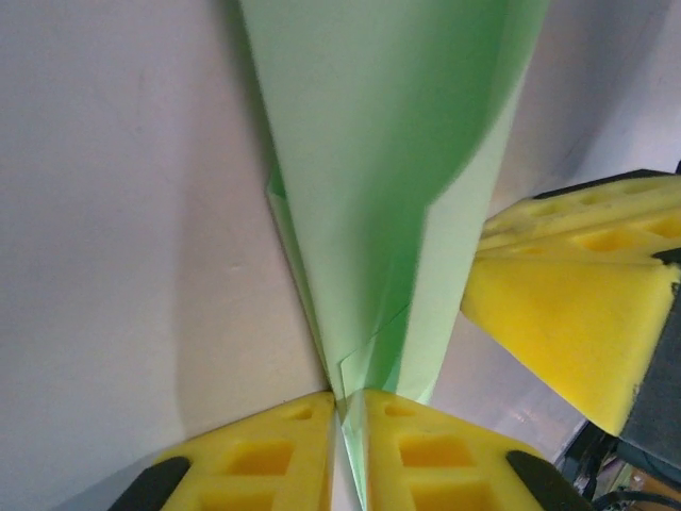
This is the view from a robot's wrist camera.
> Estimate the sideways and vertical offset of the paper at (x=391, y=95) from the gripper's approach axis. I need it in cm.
0.7 to the right, then 6.6 up
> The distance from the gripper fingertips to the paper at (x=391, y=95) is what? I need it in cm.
6.6
